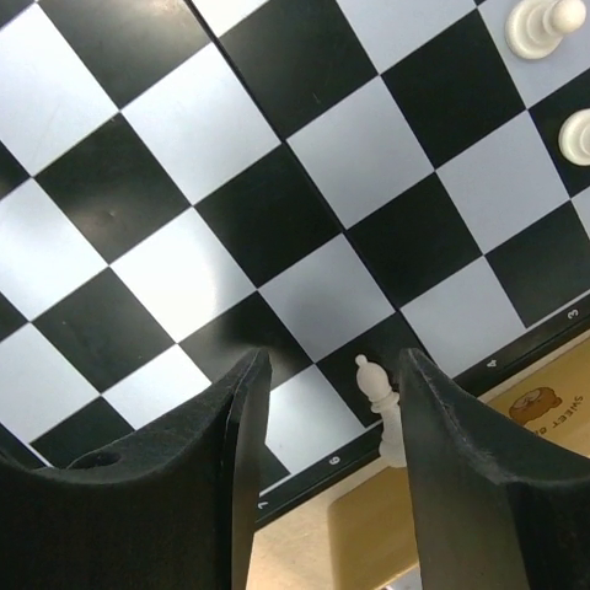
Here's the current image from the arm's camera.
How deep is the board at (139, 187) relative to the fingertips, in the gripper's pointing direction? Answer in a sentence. Along the tool axis, the board at (139, 187) sits beyond the tool tip by 3.9 cm.
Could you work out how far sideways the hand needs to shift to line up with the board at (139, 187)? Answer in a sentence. Measured sideways from the fingers, the position of the board at (139, 187) is 5.5 cm to the left.
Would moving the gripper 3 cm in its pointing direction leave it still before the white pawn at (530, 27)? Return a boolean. true
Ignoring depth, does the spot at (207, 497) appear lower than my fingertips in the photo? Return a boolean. True.
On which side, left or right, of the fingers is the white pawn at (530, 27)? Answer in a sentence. With respect to the fingers, the white pawn at (530, 27) is located on the right.
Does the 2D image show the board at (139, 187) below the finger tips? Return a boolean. False.
